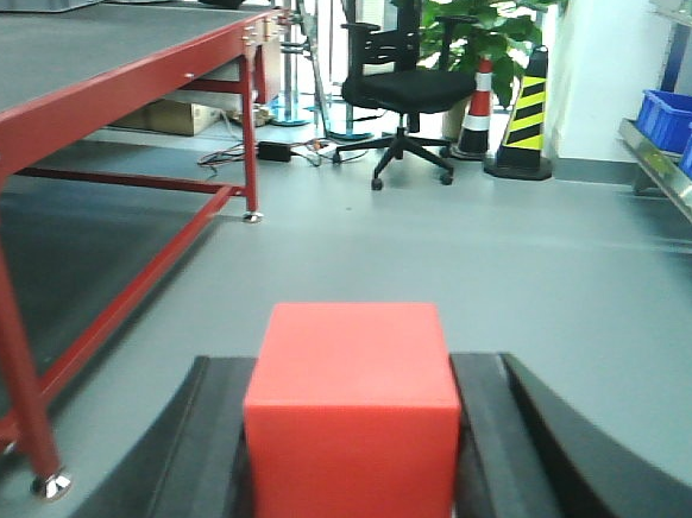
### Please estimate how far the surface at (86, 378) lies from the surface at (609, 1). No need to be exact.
approximately 248 centimetres

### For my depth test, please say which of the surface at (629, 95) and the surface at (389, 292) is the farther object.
the surface at (629, 95)

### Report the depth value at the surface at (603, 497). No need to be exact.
approximately 7 centimetres

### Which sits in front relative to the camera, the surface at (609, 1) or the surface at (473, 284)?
the surface at (473, 284)

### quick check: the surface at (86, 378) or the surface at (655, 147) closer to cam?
the surface at (86, 378)

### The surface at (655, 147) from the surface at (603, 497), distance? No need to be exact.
approximately 243 centimetres

